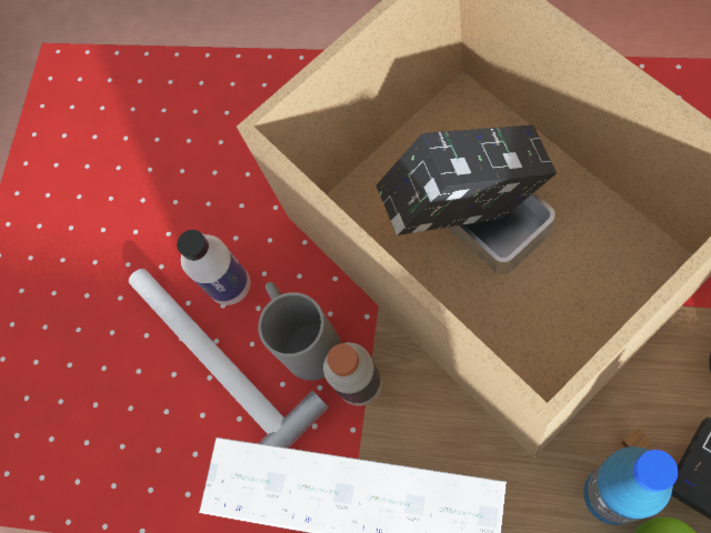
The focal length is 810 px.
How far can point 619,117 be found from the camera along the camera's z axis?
0.803 m

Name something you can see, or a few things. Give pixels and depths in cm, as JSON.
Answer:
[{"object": "bottle", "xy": [213, 267], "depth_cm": 86.7}, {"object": "box", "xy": [344, 493], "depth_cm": 57.8}]

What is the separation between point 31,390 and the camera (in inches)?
37.81

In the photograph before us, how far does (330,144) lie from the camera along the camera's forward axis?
909 millimetres

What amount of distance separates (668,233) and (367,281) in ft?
1.139

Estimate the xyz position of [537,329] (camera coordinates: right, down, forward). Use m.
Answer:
(0.201, 0.069, 0.888)

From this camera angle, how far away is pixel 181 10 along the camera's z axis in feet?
7.241

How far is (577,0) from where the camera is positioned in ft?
6.654

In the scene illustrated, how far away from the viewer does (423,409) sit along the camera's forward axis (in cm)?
88.0

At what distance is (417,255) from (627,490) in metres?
0.376

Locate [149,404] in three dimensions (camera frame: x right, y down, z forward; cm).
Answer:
(-23.5, 15.8, 93.2)

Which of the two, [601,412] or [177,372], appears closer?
[601,412]

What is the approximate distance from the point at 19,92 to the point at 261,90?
1.396m

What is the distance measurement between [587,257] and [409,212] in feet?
0.741

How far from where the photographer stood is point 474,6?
0.871 m

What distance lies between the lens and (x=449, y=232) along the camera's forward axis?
37.14 inches

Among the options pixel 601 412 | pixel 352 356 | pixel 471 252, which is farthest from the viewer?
pixel 471 252

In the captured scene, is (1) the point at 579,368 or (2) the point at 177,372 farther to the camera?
(2) the point at 177,372
